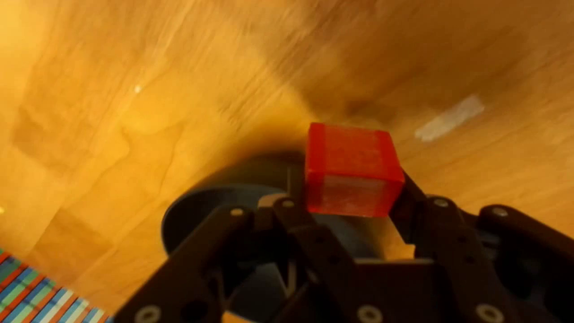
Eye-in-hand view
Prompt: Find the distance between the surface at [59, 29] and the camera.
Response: 0.240 m.

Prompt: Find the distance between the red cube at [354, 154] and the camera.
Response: 0.157 m.

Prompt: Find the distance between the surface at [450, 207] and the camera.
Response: 0.123 m.

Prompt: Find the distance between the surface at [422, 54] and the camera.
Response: 0.187 m.

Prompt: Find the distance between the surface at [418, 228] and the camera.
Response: 0.129 m.

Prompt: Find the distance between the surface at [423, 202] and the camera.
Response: 0.129 m.

